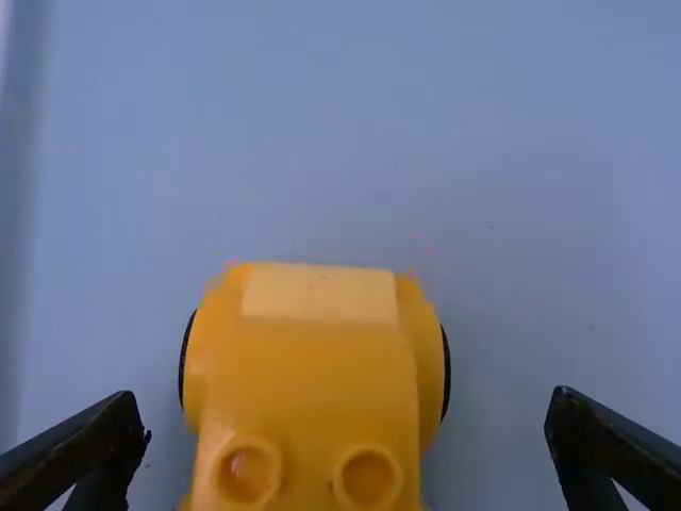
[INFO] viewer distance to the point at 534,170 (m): 0.15
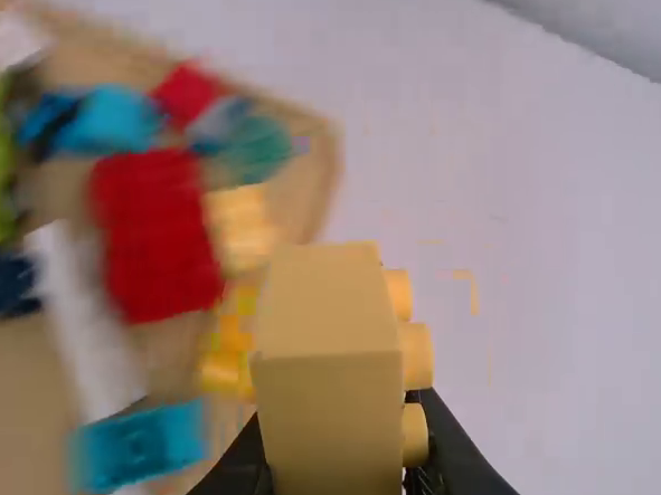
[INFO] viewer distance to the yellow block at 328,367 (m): 0.06
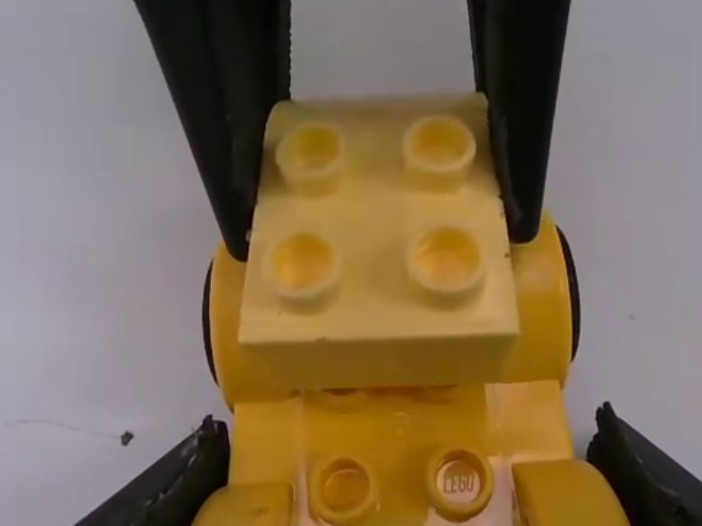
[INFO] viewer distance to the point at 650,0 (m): 0.16
